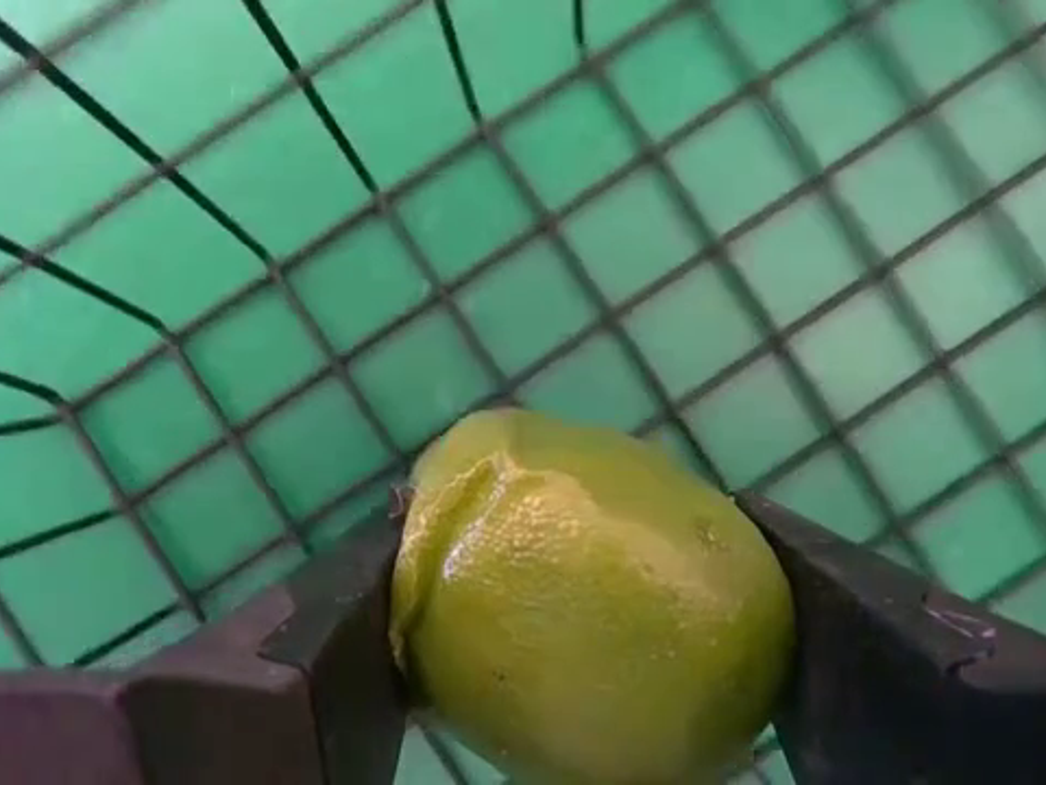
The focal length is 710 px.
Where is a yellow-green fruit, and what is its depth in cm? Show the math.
Position in the image: (593, 624)
Opposite edges: (394, 569), (789, 650)
Apparent size = sqrt((789 - 394)^2 + (650 - 569)^2) = 403 px
Real size: about 4.7 cm
Depth = focal length * real size / apparent size = 710 * 4.7 / 403 = 8.3 cm
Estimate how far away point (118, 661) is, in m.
0.156
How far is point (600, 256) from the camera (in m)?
0.156
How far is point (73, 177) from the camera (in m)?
0.158
